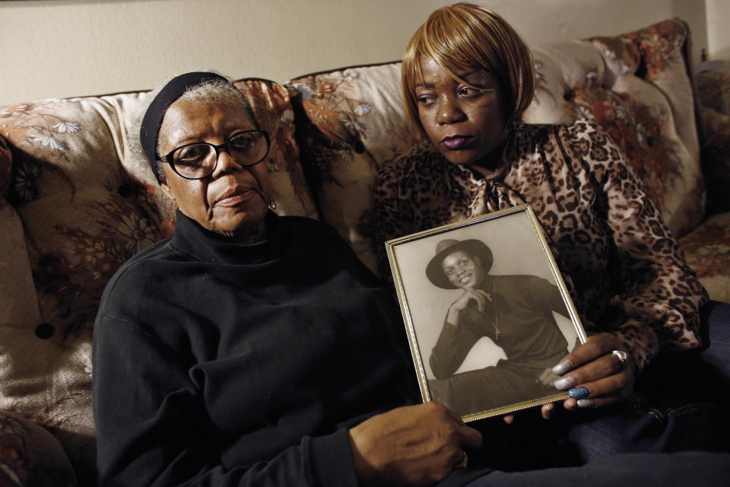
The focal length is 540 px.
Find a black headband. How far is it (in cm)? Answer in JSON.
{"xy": [163, 105], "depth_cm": 74.3}
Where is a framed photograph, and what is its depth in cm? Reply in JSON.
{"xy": [484, 313], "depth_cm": 70.0}
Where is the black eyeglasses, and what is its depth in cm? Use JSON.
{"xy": [208, 154], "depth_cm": 72.8}
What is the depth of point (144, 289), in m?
0.675
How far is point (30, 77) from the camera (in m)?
1.019
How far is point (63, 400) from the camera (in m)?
0.732
